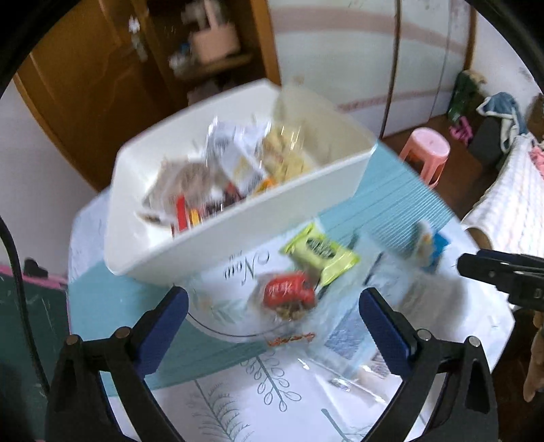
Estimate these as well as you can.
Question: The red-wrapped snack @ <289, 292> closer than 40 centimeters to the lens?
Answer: yes

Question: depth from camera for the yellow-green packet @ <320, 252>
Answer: 21.4 centimeters

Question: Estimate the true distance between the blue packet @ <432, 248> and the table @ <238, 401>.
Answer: 27.8 centimeters

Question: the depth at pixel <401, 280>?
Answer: 17.1 centimeters

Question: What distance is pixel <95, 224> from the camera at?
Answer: 32.7 centimeters

